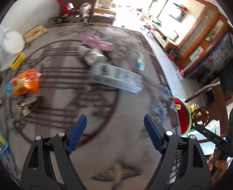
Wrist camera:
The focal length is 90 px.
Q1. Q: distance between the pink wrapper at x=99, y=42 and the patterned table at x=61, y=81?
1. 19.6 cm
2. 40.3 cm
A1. 1

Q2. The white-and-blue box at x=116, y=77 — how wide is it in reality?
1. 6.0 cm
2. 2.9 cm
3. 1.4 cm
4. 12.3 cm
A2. 1

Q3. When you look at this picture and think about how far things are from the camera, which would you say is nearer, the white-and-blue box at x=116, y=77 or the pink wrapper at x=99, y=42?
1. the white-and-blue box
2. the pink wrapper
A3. 1

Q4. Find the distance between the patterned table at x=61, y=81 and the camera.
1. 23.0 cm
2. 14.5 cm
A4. 1

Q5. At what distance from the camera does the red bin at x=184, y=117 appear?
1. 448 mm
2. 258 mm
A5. 1

